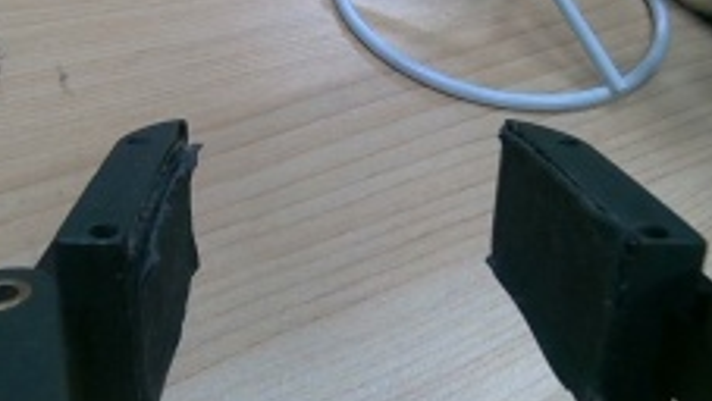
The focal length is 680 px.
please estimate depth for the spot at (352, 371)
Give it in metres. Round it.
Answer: about 0.18 metres
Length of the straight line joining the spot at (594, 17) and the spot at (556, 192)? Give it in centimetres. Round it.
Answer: about 22 centimetres
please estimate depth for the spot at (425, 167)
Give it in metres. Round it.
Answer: about 0.22 metres
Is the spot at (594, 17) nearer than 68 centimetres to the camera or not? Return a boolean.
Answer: true
